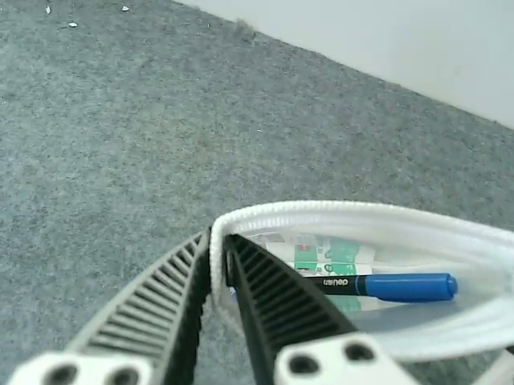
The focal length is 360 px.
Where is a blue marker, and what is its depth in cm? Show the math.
Pixel: (438, 286)
Edges: (381, 274), (381, 299)
Span in the image = 299 - 274 = 25 px
True span ≈ 1.1 cm
Distance from the camera = focal length × true span / span in the image = 360 × 1.1 / 25 = 15.8 cm
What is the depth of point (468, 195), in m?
0.340
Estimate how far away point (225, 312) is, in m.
0.130
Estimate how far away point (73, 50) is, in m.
0.379
